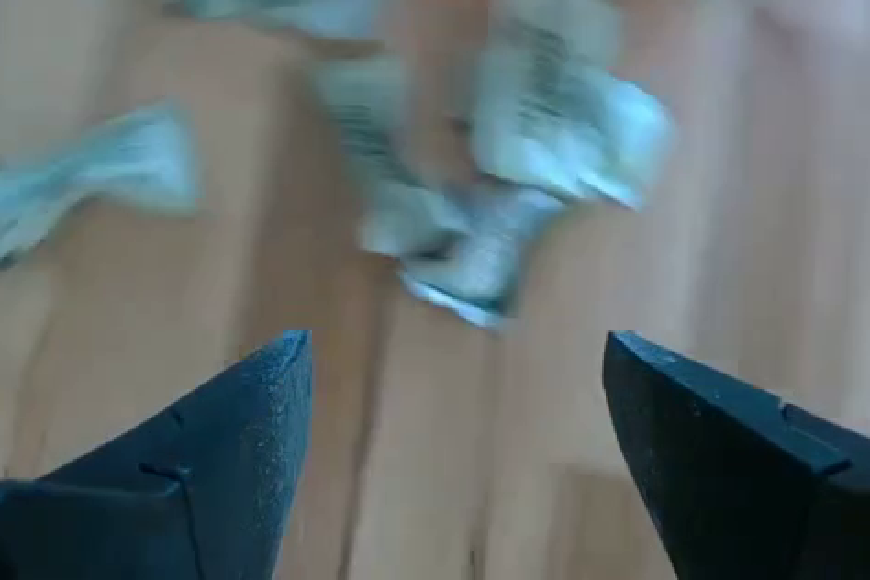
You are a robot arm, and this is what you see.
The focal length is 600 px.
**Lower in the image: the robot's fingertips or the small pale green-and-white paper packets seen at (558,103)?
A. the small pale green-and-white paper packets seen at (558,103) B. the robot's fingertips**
B

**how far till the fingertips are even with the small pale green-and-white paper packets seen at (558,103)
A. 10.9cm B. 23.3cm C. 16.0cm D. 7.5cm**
D

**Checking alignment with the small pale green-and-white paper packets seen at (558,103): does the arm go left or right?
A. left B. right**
B

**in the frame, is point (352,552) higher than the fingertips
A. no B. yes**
A

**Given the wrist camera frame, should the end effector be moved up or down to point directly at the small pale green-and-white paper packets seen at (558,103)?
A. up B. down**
A

